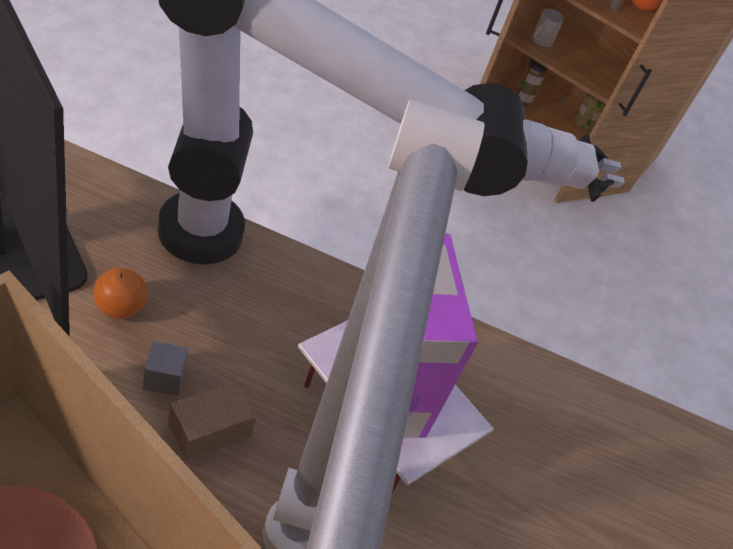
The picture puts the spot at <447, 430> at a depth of 111.3 centimetres.
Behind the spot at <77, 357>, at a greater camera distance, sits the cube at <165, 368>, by 22.0 centimetres.
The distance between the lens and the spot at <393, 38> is 287.4 centimetres.
